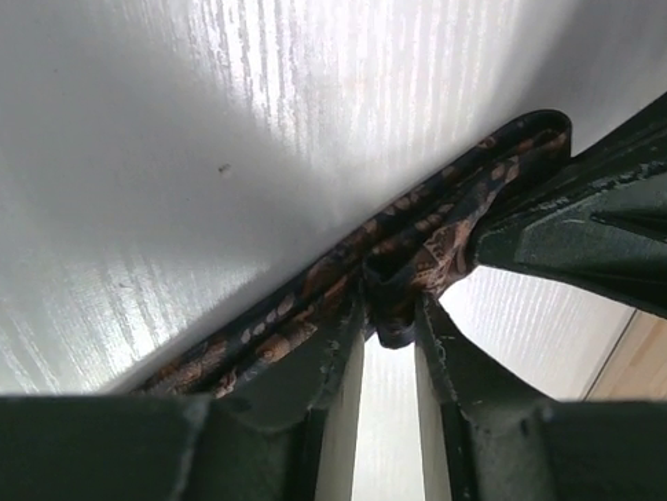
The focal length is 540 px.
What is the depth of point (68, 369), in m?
0.12
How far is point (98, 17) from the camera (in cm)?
8.3
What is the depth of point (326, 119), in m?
0.12
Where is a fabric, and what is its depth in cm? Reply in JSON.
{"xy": [409, 252], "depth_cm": 14.5}
